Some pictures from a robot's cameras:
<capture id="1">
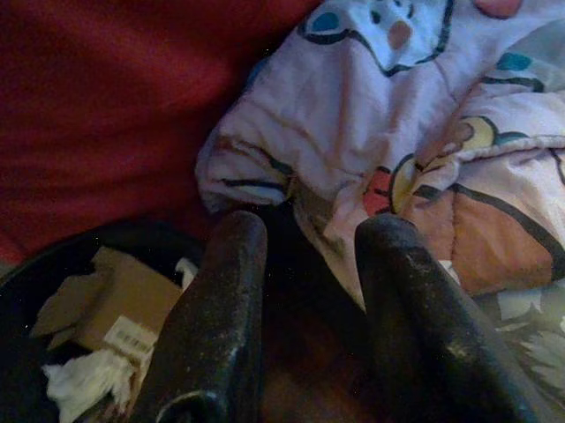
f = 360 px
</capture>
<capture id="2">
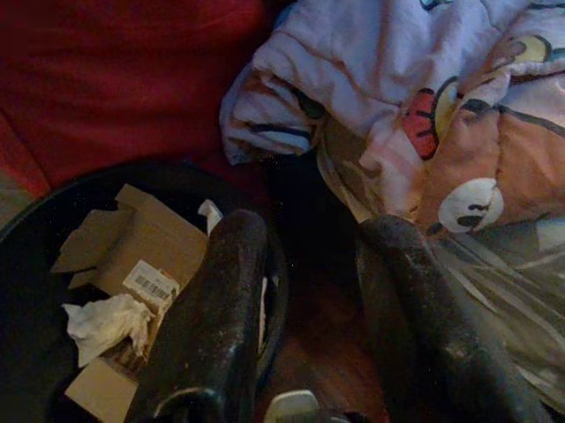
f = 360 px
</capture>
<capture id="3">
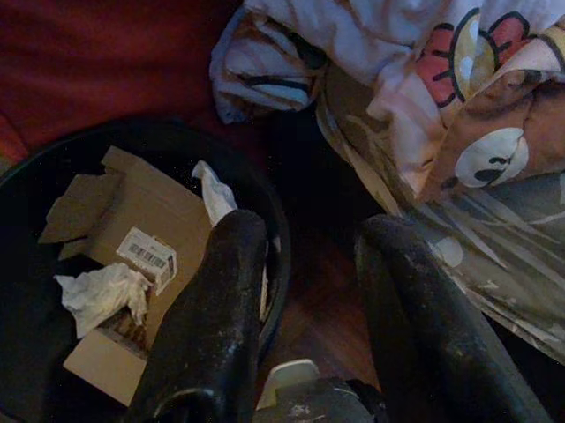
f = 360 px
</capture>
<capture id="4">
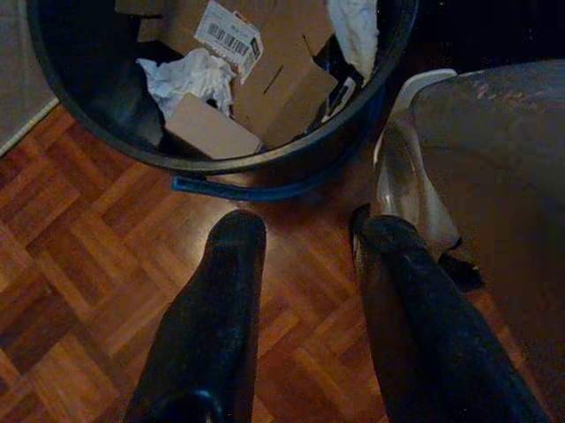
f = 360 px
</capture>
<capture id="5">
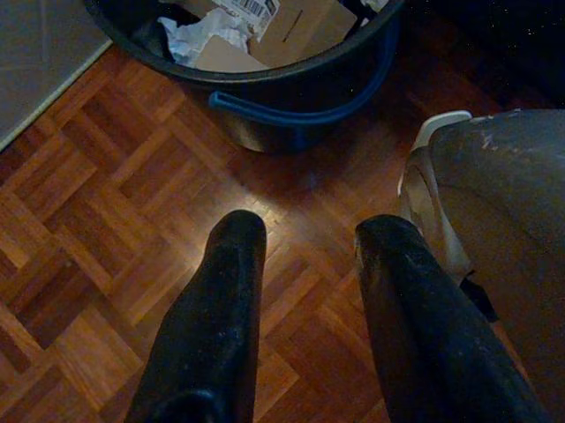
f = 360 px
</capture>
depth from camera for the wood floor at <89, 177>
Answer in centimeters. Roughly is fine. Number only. 53
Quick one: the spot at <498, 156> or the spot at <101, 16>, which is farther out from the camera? spot at <101, 16>
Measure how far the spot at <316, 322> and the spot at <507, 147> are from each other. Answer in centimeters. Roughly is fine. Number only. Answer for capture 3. 40
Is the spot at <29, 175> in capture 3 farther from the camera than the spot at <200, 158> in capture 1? no
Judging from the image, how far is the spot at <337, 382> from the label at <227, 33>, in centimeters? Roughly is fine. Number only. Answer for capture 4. 44
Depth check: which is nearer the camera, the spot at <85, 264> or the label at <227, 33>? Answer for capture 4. label at <227, 33>
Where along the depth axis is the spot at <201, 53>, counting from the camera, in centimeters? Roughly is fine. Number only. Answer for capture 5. 31
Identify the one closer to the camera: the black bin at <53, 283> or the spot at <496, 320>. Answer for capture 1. spot at <496, 320>
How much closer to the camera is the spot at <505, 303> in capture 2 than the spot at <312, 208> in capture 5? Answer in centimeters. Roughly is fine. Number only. 19
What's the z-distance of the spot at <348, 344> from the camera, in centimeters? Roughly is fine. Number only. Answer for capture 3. 54
